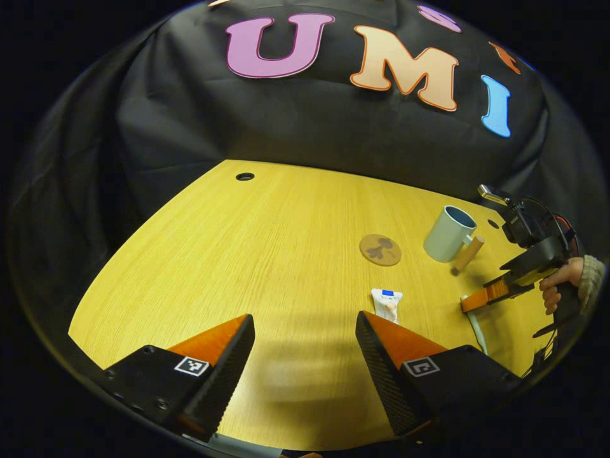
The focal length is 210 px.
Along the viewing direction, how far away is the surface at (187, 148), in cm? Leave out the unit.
53.4
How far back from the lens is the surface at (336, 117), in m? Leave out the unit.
0.472
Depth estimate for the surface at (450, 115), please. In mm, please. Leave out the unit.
381
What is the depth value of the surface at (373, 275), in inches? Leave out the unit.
12.4
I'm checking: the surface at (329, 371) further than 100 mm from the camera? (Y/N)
Y
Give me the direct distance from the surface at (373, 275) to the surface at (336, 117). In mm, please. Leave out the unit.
460
